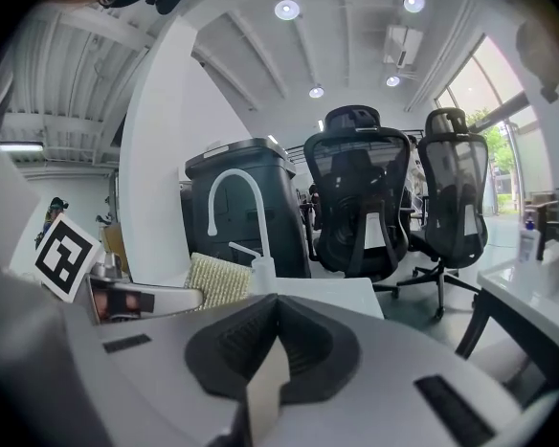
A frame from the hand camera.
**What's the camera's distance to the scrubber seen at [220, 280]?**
0.179m.

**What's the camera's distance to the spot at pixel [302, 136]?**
5.028m.

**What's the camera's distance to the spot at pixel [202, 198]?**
0.666m.

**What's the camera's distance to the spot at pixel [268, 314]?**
0.091m.

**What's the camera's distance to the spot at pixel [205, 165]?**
0.607m.

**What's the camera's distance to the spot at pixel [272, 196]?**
0.611m.

